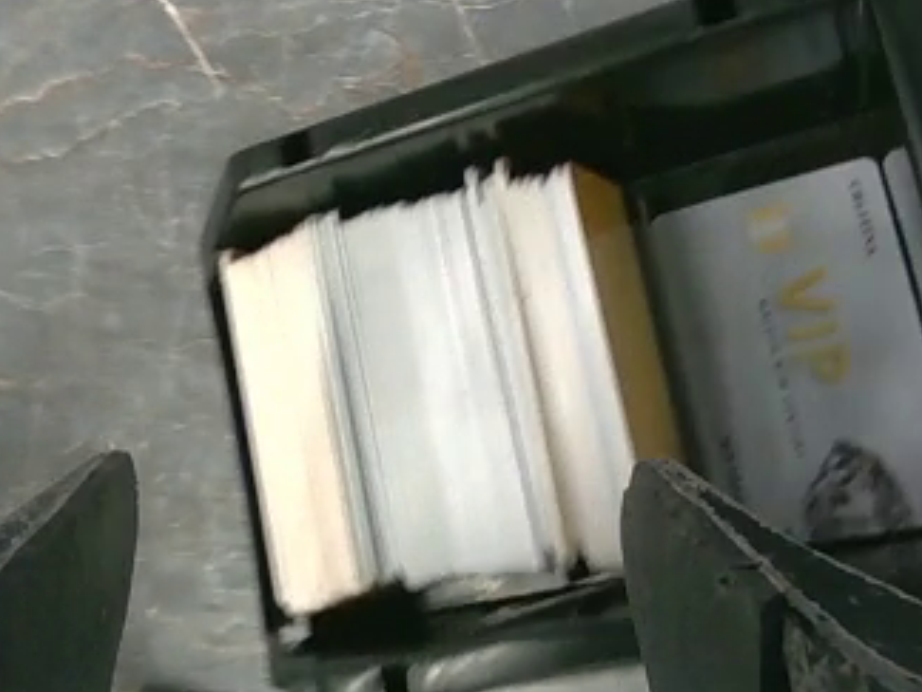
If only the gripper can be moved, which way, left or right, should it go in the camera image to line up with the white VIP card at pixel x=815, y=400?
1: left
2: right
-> 2
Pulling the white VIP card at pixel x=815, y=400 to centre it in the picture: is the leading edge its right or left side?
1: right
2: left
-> 2
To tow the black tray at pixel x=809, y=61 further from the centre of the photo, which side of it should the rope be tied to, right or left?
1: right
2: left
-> 1
